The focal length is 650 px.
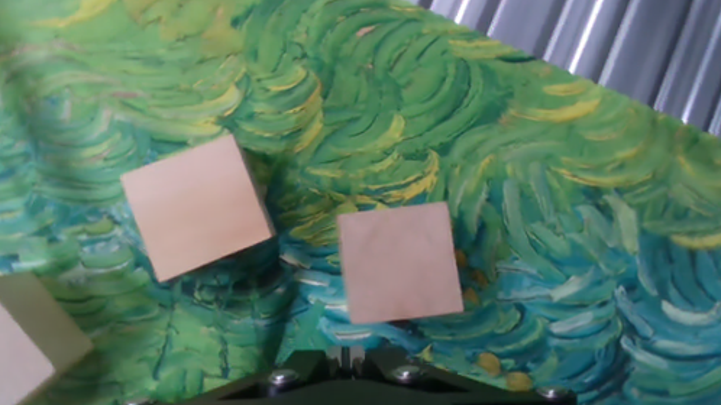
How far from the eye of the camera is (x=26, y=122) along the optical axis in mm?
382

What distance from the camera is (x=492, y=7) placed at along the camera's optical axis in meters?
0.41

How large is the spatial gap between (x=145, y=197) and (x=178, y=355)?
0.10 metres

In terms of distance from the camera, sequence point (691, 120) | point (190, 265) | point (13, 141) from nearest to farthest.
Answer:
1. point (190, 265)
2. point (13, 141)
3. point (691, 120)

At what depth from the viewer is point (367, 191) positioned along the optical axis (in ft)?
1.30

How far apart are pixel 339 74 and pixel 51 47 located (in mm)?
173

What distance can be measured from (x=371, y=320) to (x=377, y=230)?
0.05 metres

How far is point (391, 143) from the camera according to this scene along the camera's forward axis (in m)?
0.40

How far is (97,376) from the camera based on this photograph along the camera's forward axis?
381mm

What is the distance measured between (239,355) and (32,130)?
0.18m

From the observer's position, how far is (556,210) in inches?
16.06

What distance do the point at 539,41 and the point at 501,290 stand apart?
0.522 ft

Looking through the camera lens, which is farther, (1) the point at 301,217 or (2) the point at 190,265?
(1) the point at 301,217

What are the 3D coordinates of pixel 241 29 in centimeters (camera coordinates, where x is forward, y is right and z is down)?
(39.8, -7.3, -10.6)

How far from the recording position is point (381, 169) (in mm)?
398

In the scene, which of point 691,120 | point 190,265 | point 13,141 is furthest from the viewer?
point 691,120

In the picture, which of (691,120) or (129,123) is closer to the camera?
(129,123)

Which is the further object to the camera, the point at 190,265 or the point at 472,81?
the point at 472,81

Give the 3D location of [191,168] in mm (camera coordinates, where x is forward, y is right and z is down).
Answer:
(334, -86, -17)

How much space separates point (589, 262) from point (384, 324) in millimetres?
133

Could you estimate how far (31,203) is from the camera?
0.38m

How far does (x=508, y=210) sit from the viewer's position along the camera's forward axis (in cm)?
40.6

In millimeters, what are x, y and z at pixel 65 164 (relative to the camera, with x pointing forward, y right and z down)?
(384, -173, -23)
